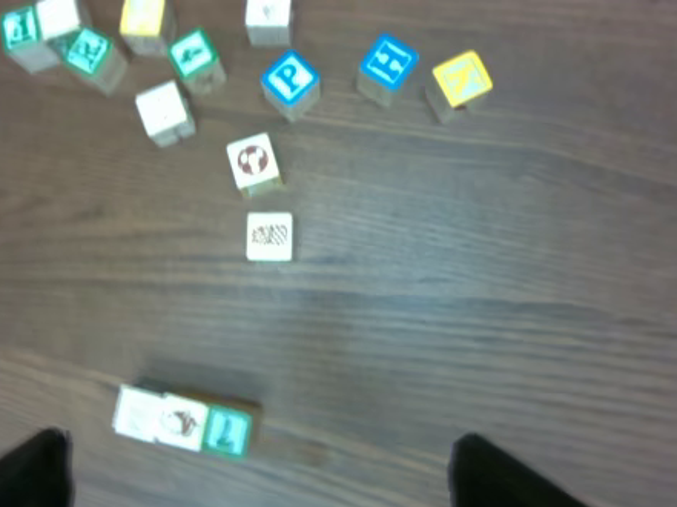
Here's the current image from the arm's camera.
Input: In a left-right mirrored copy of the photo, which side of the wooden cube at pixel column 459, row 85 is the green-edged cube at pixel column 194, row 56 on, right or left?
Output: Right.
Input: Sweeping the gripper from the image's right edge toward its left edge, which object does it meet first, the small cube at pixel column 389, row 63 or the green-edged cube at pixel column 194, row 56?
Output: The small cube.
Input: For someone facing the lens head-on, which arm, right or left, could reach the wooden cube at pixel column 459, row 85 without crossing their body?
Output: Left.
